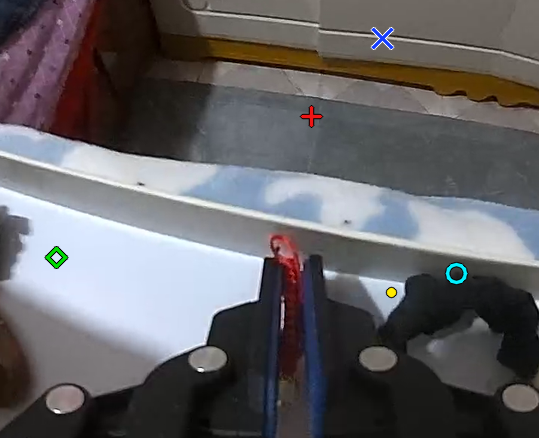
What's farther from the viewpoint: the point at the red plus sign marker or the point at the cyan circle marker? the point at the red plus sign marker
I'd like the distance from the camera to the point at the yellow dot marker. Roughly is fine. approximately 139 mm
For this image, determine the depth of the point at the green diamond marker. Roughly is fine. approximately 151 mm
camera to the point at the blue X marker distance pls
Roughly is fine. approximately 924 mm
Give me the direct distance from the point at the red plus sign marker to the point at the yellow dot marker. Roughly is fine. approximately 952 mm
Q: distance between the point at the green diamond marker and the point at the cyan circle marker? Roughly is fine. approximately 129 mm
